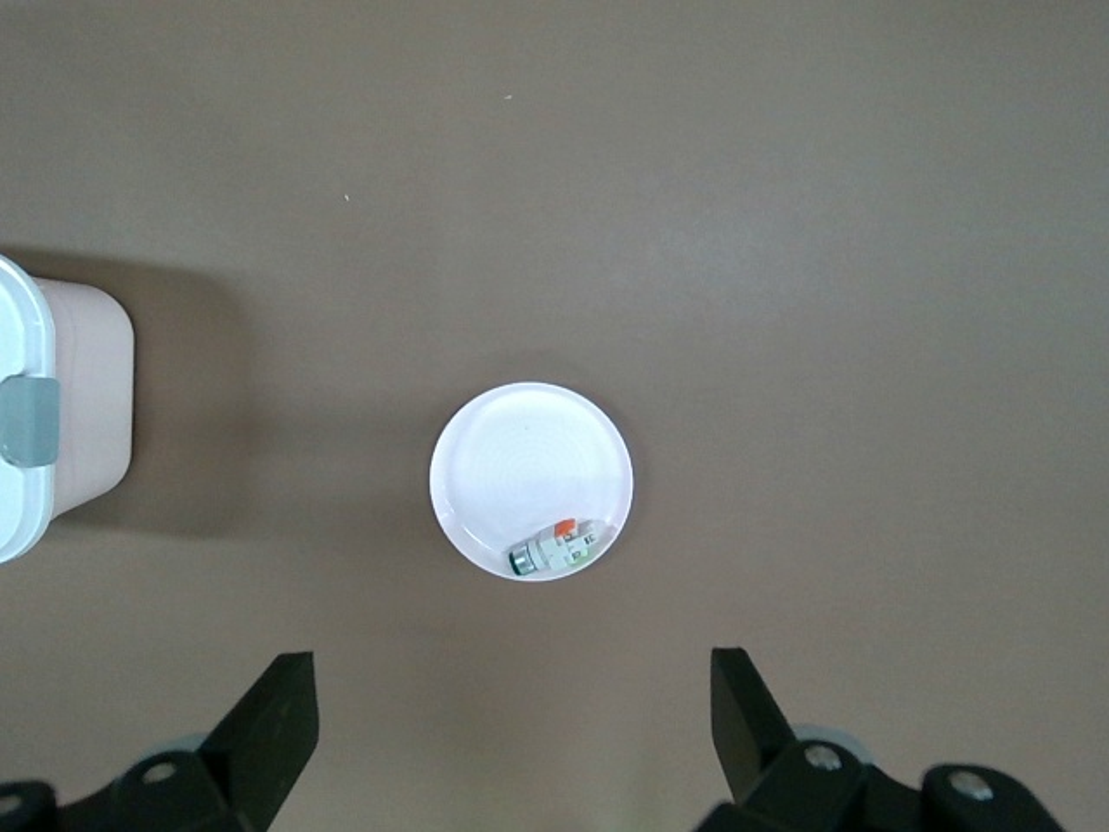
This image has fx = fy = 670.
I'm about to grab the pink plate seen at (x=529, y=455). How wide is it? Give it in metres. 0.18
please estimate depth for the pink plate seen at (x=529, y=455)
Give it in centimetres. 62
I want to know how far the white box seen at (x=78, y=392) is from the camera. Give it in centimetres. 53
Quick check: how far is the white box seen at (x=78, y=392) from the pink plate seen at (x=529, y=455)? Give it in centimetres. 37
